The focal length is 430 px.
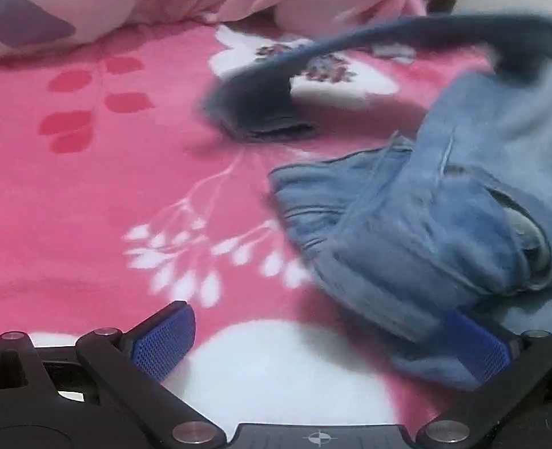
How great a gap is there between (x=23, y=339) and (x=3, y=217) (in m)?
0.157

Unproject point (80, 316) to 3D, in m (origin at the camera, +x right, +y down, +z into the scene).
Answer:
(-0.088, 0.041, 0.176)

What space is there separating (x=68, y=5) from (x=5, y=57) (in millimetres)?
92

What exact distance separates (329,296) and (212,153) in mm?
149

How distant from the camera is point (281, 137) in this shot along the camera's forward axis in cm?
34.2

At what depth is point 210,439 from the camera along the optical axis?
0.064 meters

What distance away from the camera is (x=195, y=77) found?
0.424m

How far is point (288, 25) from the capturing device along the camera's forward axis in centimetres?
57.9

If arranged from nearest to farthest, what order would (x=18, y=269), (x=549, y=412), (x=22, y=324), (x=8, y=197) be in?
(x=549, y=412), (x=22, y=324), (x=18, y=269), (x=8, y=197)

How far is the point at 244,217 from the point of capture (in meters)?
0.253

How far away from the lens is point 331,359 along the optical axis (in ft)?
0.613

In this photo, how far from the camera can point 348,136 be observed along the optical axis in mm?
370

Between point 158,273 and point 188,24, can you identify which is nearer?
point 158,273

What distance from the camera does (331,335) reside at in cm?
19.7

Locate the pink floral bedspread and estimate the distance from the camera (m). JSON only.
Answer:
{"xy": [63, 204], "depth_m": 0.234}

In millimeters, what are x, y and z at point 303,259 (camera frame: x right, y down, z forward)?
(15, 19, 232)

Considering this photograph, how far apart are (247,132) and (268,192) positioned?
78 mm

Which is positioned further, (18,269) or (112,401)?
(18,269)
